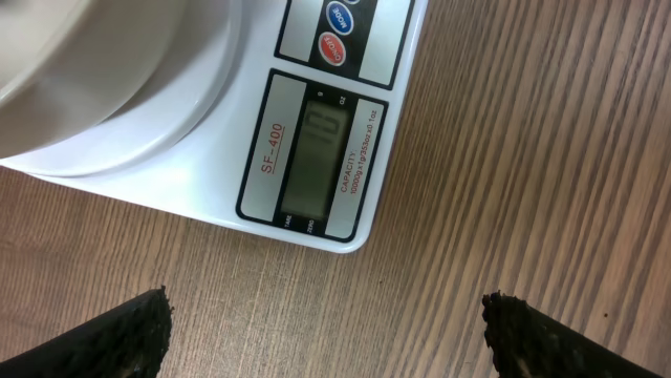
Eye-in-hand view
> Any idea how wide the display at 318,159 is in cm? Tell me briefly.
From the image, the width of the display at 318,159 is estimated at 2.1 cm.
> Compute the real length of the display at 318,159. Answer in cm. Tell me briefly.
Measured along its longest side, the display at 318,159 is about 5.1 cm.
> Depth reading at the display at 318,159 in cm? Tell me briefly.
Measured from the camera, the display at 318,159 is 15.4 cm away.
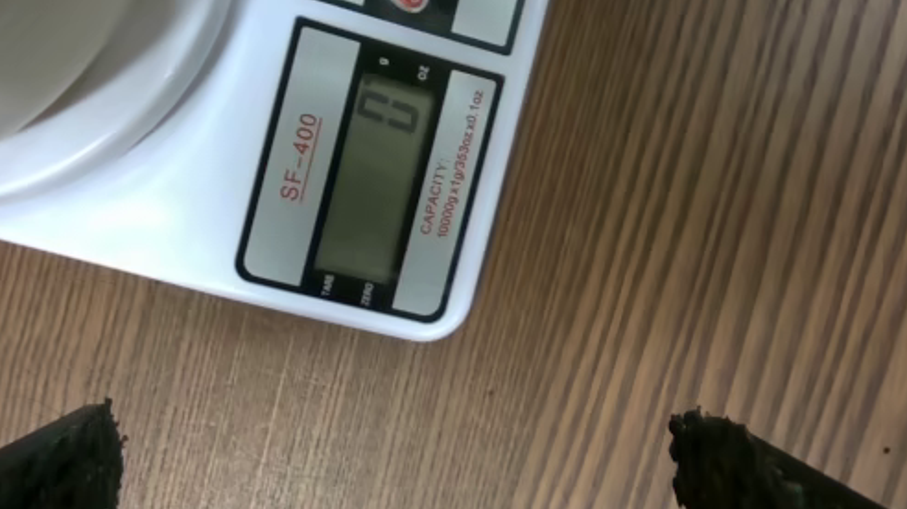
> Depth reading at the display at 393,106 in cm? Tell me briefly.
Measured from the camera, the display at 393,106 is 15.4 cm away.
